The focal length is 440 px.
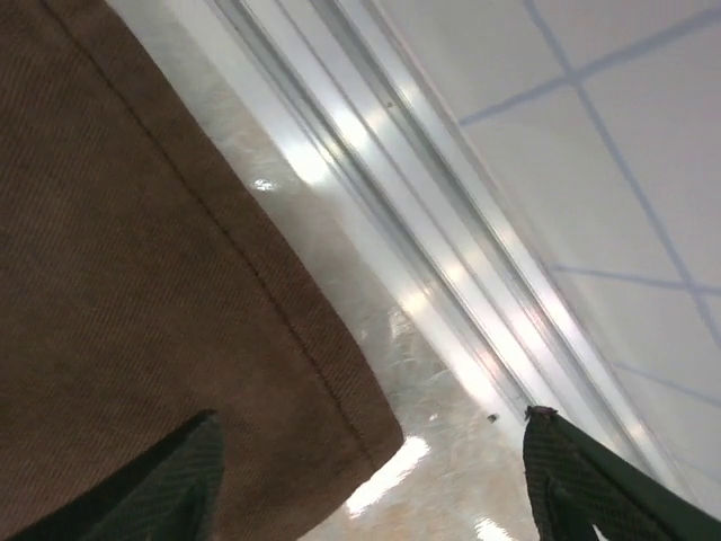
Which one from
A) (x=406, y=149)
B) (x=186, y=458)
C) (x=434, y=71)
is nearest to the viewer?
(x=186, y=458)

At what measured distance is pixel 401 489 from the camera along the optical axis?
15.3 cm

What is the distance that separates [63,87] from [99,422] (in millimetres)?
94

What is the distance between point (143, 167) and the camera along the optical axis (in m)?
0.128

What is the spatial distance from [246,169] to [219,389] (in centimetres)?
6.7

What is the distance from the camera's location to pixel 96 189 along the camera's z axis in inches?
4.93

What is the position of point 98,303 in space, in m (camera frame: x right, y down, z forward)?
(-0.076, 0.009, 0.126)

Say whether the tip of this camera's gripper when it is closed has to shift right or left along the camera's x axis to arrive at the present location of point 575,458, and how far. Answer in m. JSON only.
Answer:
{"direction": "right", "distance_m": 0.032}

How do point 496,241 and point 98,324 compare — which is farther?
point 496,241

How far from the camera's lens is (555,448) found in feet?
0.257

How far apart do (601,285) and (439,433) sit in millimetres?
86

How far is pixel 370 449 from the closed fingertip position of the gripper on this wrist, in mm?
60

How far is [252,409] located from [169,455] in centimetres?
6.7

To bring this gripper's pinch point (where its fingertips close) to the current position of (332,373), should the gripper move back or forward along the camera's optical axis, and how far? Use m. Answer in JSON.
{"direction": "forward", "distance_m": 0.048}

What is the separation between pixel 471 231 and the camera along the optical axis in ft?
0.507

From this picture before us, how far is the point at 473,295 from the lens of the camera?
6.18 inches

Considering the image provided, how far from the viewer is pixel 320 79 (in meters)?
0.136

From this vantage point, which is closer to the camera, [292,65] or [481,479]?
[292,65]

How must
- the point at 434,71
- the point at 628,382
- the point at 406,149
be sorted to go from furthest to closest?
the point at 628,382 → the point at 434,71 → the point at 406,149

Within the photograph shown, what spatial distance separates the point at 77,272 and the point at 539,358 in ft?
0.517

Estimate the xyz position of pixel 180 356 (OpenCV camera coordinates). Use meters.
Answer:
(-0.055, 0.025, 0.131)

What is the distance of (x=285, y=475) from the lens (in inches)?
5.56

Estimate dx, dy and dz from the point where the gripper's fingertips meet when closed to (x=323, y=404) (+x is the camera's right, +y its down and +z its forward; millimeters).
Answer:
(-15, 8, 49)

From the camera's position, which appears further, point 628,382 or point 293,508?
point 628,382

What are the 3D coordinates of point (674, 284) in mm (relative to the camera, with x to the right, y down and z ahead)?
(100, 4, 141)

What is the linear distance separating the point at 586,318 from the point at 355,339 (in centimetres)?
11.4

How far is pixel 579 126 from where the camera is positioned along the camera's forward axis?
0.130 m
